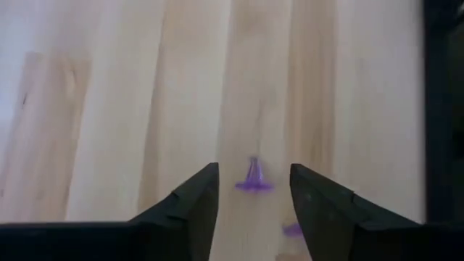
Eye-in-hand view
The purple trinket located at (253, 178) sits 4.5 cm from the gripper's fingertips.
